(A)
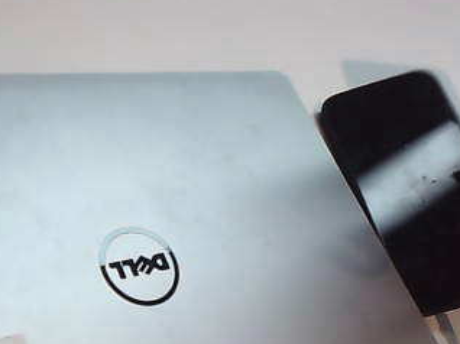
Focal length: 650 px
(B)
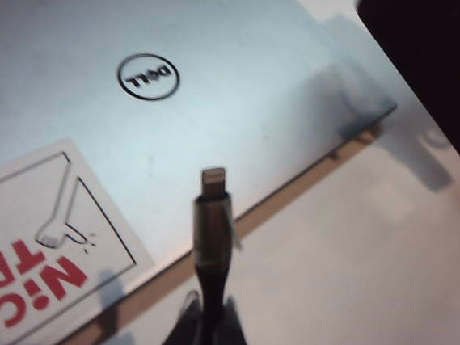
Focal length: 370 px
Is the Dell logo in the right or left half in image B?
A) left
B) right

A

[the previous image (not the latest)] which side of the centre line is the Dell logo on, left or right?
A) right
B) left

B

